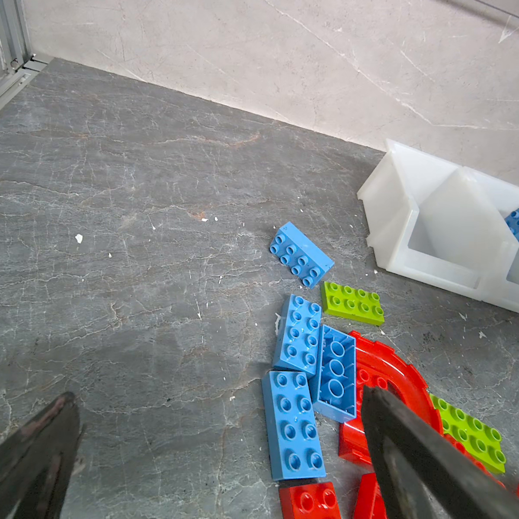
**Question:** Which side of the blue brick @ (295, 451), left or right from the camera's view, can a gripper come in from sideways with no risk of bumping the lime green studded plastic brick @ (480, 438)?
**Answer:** left

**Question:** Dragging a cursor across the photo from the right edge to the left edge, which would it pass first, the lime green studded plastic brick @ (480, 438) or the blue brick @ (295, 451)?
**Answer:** the lime green studded plastic brick

